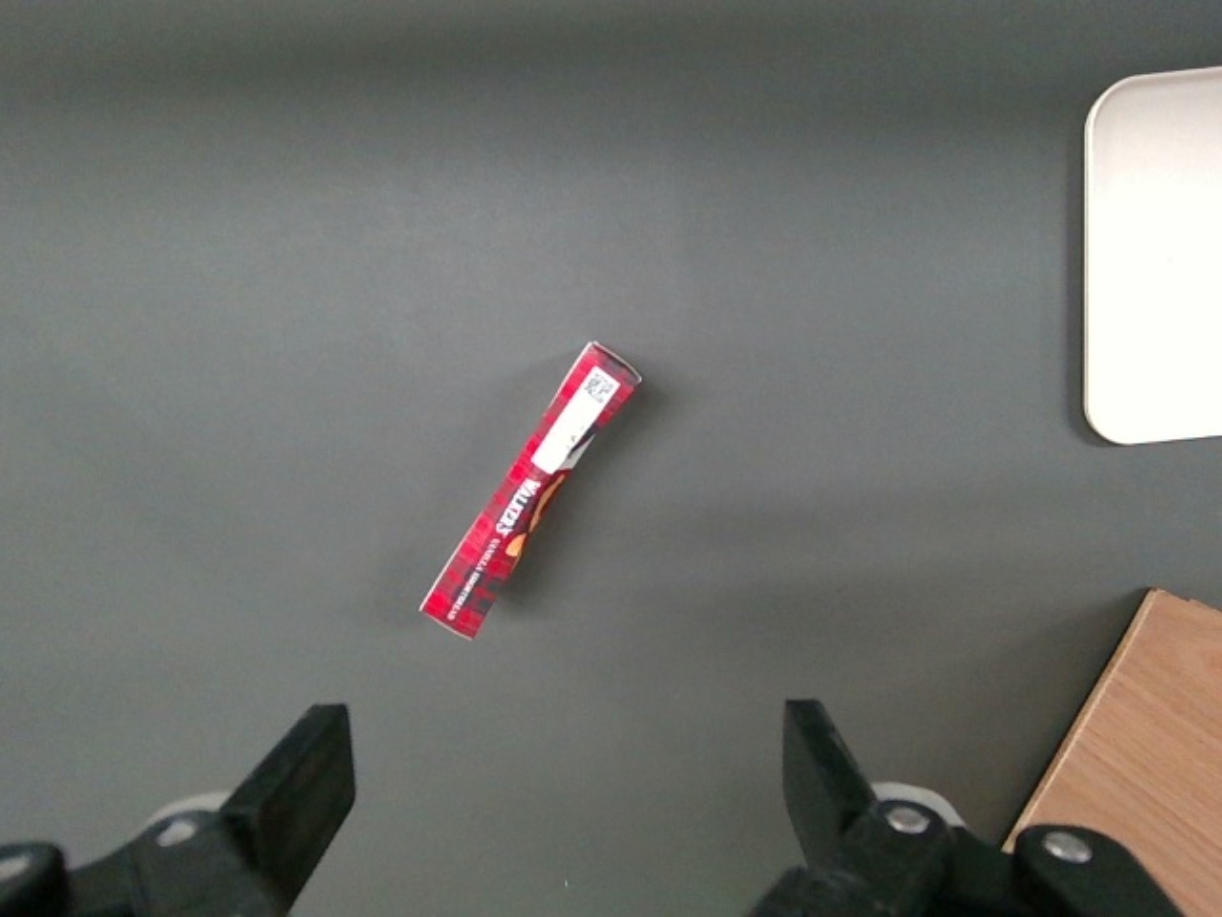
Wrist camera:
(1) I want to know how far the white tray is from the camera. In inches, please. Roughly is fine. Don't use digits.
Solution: Twenty-one inches
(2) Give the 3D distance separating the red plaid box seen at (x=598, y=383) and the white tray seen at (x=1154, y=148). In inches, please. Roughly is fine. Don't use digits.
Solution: Seventeen inches
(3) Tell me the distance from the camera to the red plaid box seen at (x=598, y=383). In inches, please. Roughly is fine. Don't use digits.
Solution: Nineteen inches
